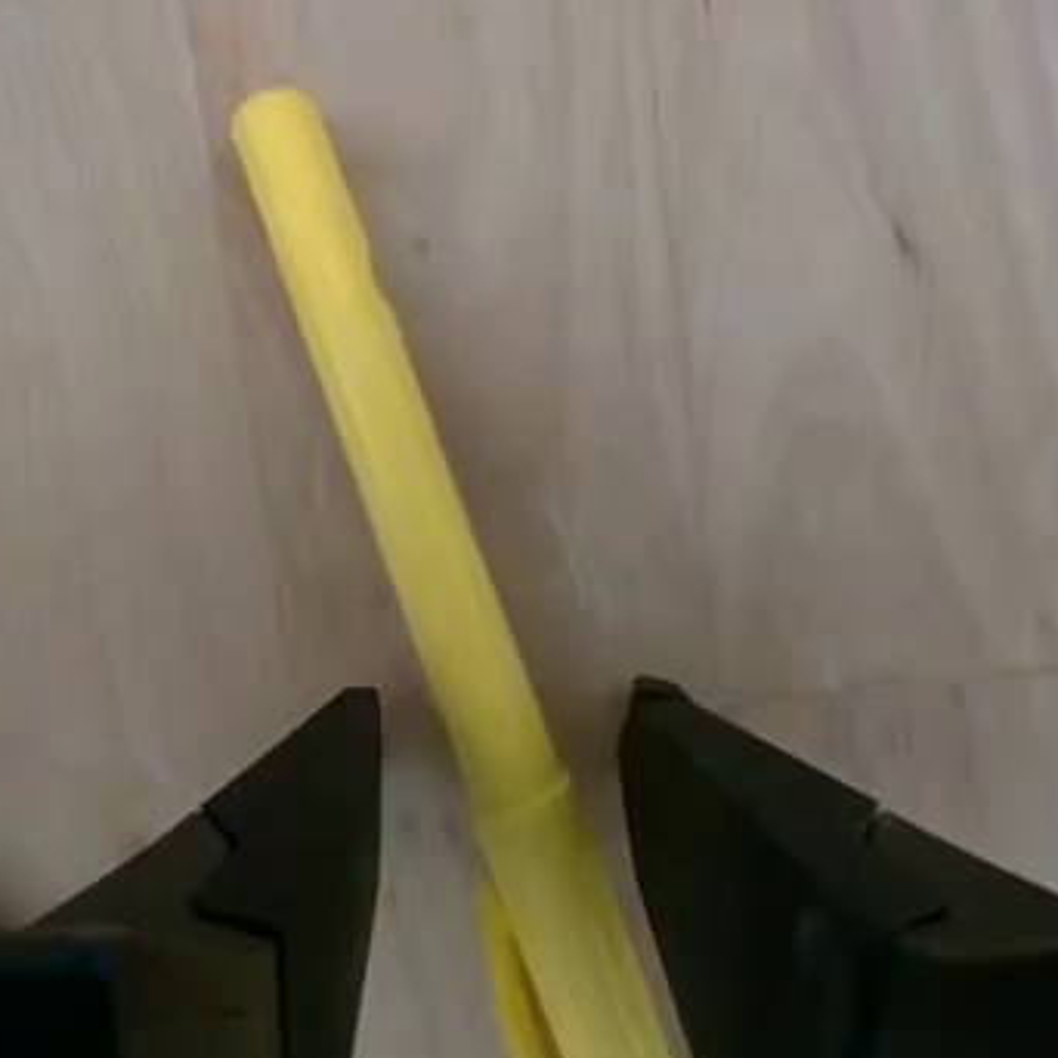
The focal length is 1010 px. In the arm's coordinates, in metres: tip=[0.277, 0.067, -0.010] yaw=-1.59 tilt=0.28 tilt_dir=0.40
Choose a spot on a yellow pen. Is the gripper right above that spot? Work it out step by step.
Yellow pen: pixel (409, 521)
Going straight down, the gripper lands at: (495, 725)
Error right in the image ~ -0.008 m
Error up in the image ~ 0.023 m
Image right, in the arm's axes = (cos(yaw), sin(yaw)) = (cos(-1.59), sin(-1.59)) = (-0.019, -1.000)
Image up, in the arm's axes = (-sin(yaw), cos(yaw)) = (1.000, -0.019)
Move = error right * image right + error up * image up = -0.008 * (-0.019, -1.000) + 0.023 * (1.000, -0.019) = (0.023, 0.008) m
Target = tip + move = (0.277, 0.067) + (0.023, 0.008) = (0.300, 0.075) m
Length of the move = sqrt(0.023**2 + 0.008**2) = 0.024 m
Lined up (within 0.02 m)? 0.024 >= 0.02, so no
